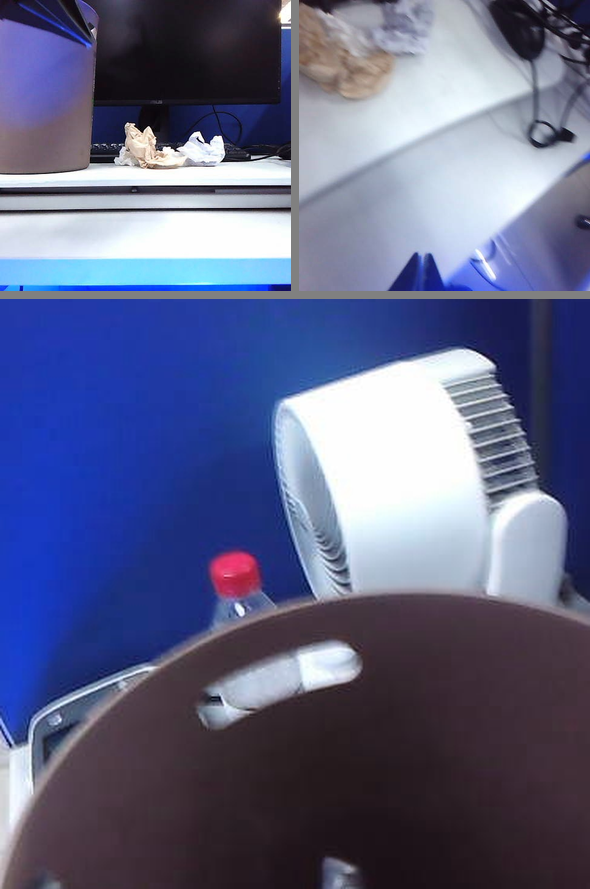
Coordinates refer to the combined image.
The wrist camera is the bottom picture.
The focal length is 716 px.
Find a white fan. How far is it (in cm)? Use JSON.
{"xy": [408, 480], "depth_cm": 47.3}
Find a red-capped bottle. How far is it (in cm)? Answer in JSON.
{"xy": [237, 585], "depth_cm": 49.0}
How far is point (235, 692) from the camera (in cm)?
29.1
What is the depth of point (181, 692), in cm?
27.1
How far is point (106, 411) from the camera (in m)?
0.589
